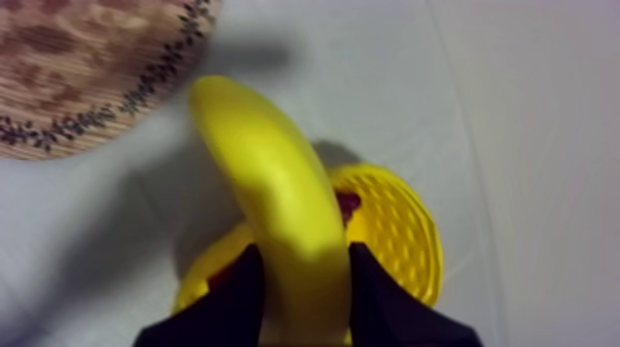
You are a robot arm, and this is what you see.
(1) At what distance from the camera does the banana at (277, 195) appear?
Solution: About 10.5 cm
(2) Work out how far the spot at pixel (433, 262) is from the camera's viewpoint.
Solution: About 30.9 cm
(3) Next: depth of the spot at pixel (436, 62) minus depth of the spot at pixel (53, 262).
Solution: About 14.8 cm
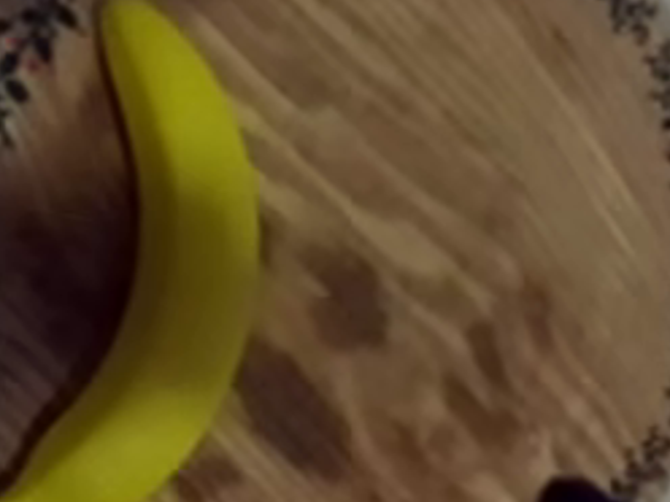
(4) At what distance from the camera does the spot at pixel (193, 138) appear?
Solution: About 25.9 cm
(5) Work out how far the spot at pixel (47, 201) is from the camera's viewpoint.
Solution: About 26.7 cm
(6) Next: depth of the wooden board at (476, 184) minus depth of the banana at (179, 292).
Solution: About 8.1 cm
